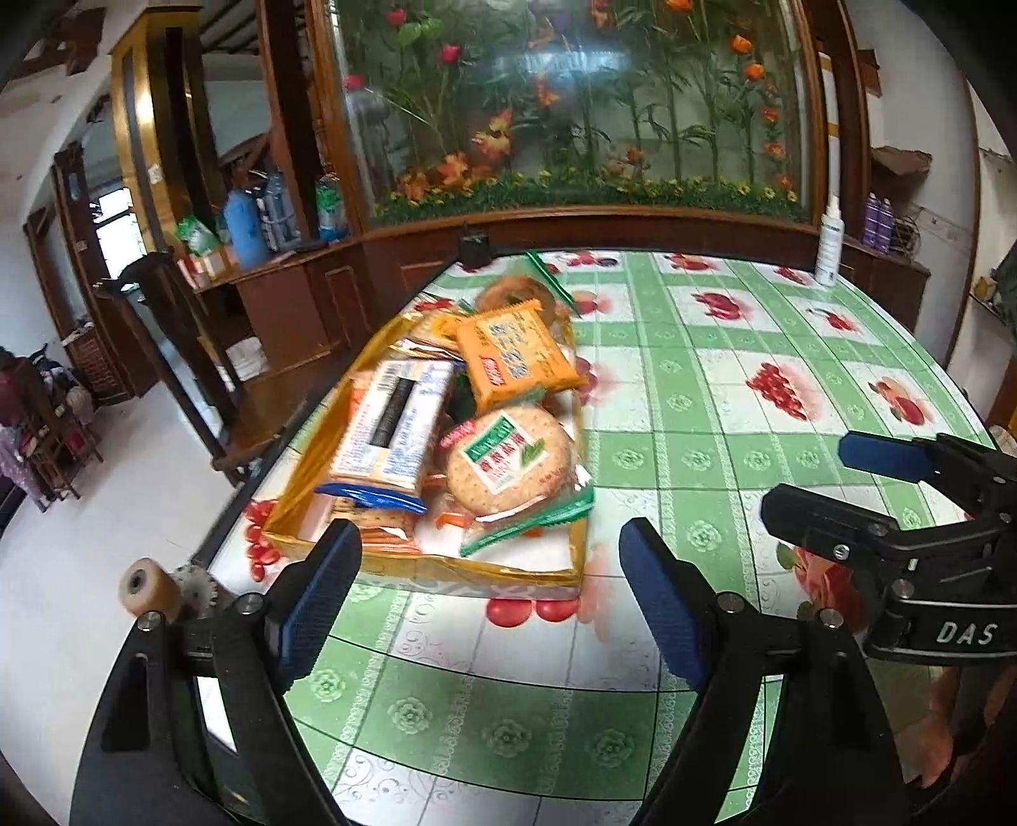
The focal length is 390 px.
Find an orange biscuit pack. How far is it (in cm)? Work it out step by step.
Location: (510, 354)
Edges: (467, 367), (555, 342)
Size in the image = √((555 − 467)² + (367 − 342)²) = 91 px
Real size ≈ 6.8 cm
Depth = focal length × real size / size in the image = 390 × 6.8 / 91 = 29.1 cm
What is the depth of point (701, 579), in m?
0.08
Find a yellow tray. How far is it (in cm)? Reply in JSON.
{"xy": [418, 572], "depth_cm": 19.0}
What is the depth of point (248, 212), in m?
1.26
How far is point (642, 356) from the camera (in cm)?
37.0
